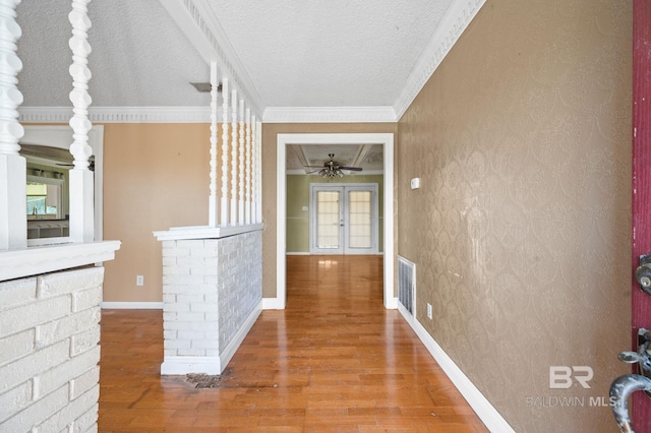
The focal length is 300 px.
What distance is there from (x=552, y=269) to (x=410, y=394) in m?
1.26

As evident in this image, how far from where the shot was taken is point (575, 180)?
1041mm

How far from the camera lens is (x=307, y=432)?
1.61 meters

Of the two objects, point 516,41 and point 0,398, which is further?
point 516,41

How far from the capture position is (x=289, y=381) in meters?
2.09

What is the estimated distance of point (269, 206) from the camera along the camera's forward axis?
12.5ft

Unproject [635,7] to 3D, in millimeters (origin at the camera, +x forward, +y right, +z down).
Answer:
(609, 624, -421)

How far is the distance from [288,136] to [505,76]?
2.74 m

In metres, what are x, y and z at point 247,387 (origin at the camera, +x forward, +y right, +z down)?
(2.02, -0.52, 1.14)

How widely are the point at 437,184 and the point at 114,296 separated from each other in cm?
391

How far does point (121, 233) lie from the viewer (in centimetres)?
372

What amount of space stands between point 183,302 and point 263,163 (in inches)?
82.8

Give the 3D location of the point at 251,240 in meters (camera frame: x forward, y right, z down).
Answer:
(3.22, -0.79, 0.25)

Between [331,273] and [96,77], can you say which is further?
[331,273]

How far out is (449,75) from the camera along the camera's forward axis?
2104 millimetres

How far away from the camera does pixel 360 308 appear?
12.3 ft

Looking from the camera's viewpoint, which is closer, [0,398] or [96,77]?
[0,398]

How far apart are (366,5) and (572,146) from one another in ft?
4.92

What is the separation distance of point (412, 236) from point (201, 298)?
2.04 m

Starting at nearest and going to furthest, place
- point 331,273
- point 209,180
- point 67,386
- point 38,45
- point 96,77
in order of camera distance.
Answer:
point 67,386 → point 38,45 → point 96,77 → point 209,180 → point 331,273

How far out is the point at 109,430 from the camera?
5.37 ft

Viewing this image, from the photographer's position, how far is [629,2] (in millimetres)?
863

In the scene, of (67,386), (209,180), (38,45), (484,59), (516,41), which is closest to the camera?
(67,386)
